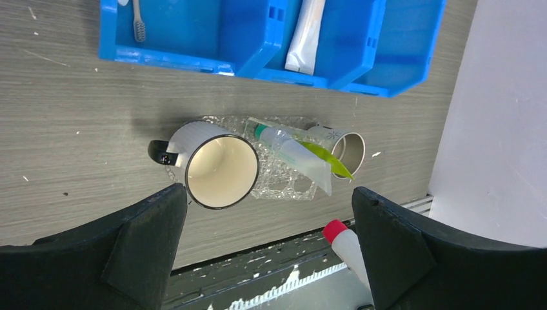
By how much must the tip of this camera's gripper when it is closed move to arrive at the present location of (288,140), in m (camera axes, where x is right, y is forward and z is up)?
(0.023, 0.216, 0.039)

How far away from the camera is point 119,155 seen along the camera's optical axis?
340 mm

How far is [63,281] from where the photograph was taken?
61 mm

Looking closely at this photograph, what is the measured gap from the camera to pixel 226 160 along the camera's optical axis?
389 mm

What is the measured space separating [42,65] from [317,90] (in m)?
0.37

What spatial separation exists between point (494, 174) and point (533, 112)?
161mm

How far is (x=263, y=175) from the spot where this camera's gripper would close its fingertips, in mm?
221

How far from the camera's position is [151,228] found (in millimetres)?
106

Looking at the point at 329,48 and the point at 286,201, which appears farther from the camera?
the point at 286,201

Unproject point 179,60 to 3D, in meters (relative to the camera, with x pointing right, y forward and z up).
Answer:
(-0.099, 0.294, 0.102)

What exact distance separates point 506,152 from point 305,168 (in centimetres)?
61.7

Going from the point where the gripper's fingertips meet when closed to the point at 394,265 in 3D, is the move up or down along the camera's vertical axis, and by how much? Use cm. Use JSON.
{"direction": "down", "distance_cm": 2.0}

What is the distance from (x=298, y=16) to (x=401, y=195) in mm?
546

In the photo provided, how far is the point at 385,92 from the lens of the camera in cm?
49.7

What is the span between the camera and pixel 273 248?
1.747ft

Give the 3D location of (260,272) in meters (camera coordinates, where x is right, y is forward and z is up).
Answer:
(-0.025, 0.530, -0.219)

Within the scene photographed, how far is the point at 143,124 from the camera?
1.131 feet

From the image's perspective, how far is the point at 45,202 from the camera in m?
0.31

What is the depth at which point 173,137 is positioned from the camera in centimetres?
35.0

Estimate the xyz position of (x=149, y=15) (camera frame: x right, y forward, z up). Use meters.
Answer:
(-0.140, 0.313, 0.161)

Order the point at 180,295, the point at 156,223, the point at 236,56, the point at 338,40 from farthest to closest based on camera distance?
the point at 180,295 → the point at 338,40 → the point at 236,56 → the point at 156,223

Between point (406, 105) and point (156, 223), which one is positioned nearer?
point (156, 223)

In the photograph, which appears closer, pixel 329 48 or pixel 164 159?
pixel 164 159

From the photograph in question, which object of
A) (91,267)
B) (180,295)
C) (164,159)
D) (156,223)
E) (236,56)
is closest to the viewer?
(91,267)

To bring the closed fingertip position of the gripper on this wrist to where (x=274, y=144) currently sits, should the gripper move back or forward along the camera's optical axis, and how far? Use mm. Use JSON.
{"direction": "forward", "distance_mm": 208}

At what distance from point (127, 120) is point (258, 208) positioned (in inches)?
9.82

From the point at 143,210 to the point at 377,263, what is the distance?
9.4cm
